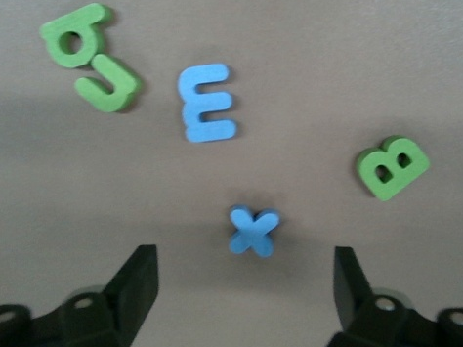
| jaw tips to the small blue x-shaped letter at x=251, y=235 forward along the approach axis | 2.8cm |
